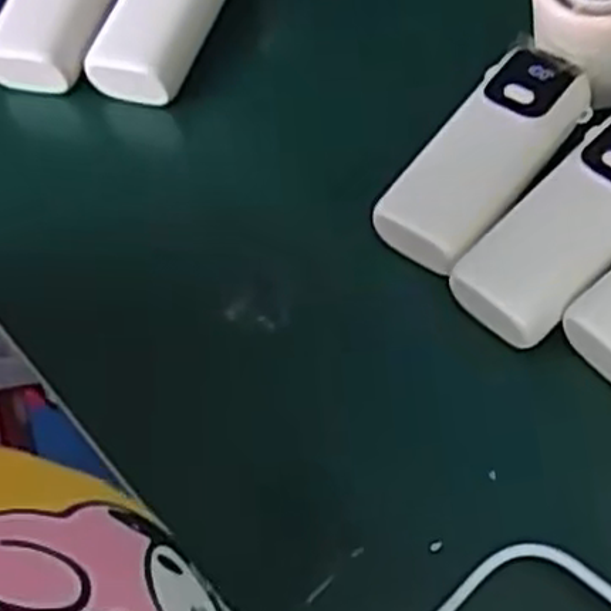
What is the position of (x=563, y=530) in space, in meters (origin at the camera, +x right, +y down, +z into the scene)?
(0.083, 0.073, 0.294)

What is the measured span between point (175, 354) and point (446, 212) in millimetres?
116

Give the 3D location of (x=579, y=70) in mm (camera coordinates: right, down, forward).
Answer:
(113, -97, 373)

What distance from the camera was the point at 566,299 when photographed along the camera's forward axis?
12.96 inches

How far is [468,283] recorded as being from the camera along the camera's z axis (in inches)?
13.41

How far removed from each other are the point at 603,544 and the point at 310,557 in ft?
0.308

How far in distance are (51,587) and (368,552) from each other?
0.120m

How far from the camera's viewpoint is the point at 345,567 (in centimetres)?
30.3

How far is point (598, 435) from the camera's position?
31.7cm

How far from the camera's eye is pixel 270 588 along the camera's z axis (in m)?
0.300

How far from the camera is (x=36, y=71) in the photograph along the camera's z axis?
1.479ft

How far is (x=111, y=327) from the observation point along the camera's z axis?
0.380m

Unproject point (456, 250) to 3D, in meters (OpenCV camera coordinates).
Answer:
(0.057, -0.021, 0.347)

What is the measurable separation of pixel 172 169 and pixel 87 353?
129 millimetres

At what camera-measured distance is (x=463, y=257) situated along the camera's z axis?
0.344 meters

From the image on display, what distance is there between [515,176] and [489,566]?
0.149m

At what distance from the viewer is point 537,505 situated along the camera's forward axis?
0.993 ft
